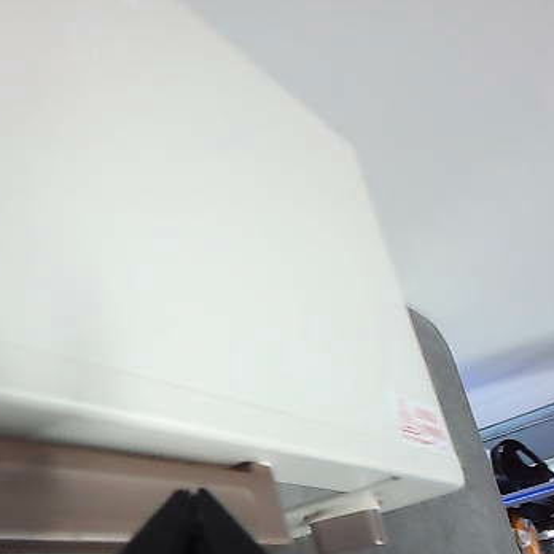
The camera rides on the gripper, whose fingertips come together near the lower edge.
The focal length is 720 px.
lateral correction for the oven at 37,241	Left
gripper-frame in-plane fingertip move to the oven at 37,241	Left by 41 millimetres and up by 36 millimetres
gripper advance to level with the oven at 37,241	82 millimetres
